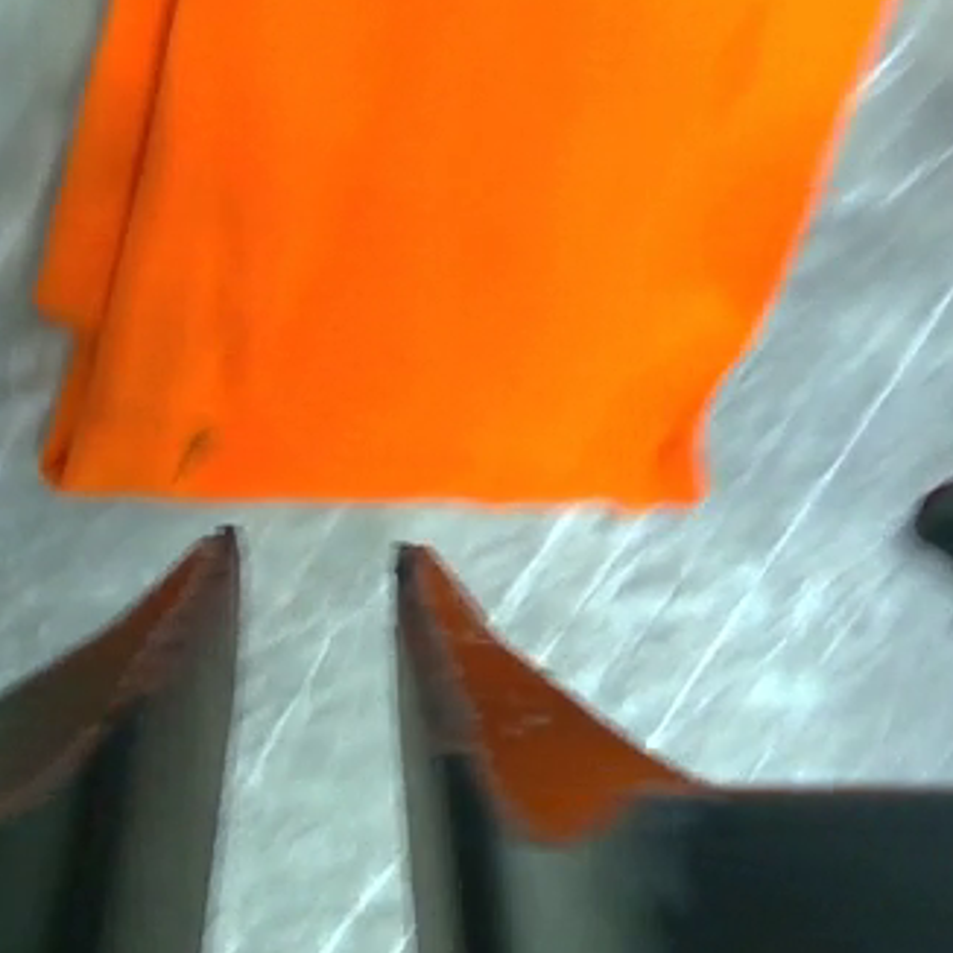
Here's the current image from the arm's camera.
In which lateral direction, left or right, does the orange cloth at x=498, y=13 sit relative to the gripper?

Right for the orange cloth at x=498, y=13.

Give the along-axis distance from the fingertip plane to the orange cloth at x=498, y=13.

Close to 4.9 inches.

